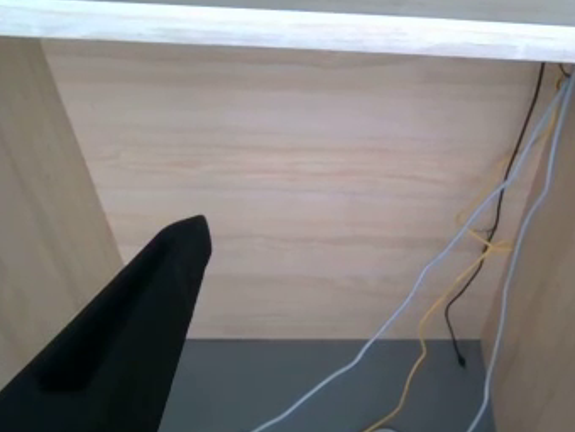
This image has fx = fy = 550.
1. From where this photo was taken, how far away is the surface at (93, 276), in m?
1.038 m
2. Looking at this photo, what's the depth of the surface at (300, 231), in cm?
107.3 cm
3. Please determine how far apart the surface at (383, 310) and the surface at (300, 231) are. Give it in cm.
28.8 cm
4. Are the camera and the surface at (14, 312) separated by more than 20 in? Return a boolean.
True
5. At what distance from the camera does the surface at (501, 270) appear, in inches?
42.3 in
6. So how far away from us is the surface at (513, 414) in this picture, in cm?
100.5 cm
